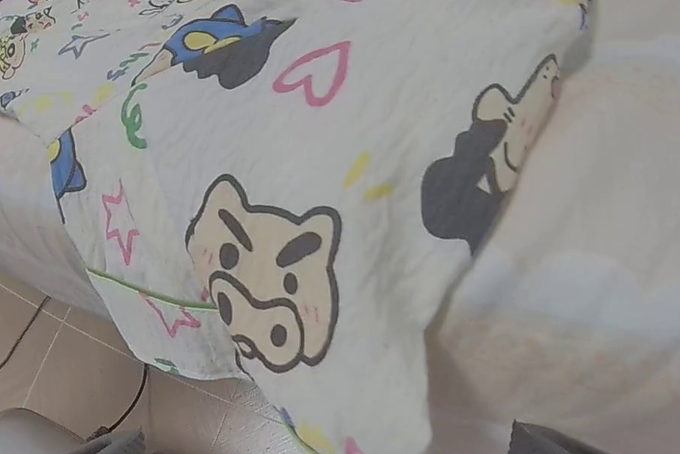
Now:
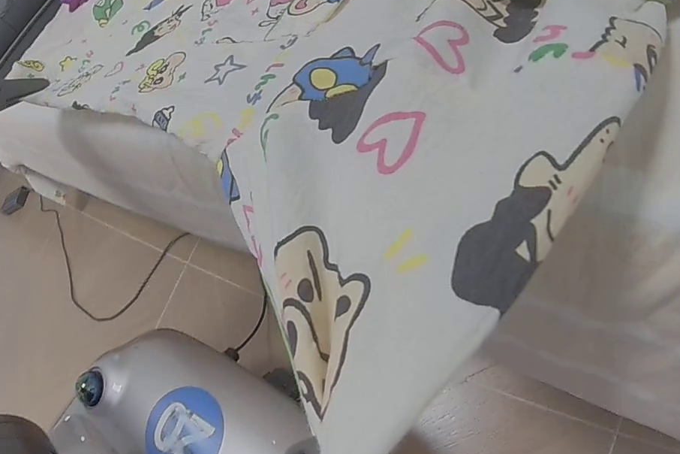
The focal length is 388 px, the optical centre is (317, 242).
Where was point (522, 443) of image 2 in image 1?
out of view
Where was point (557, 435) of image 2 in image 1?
out of view
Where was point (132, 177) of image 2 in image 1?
out of view
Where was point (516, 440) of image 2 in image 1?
out of view
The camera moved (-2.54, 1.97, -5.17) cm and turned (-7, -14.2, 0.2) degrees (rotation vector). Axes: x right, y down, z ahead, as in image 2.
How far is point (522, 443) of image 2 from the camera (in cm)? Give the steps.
Match in image 1: out of view, so can't triangulate
Estimated depth ≈ 42.1 cm
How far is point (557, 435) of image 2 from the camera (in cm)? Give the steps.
Match in image 1: out of view, so can't triangulate
Estimated depth ≈ 40.7 cm
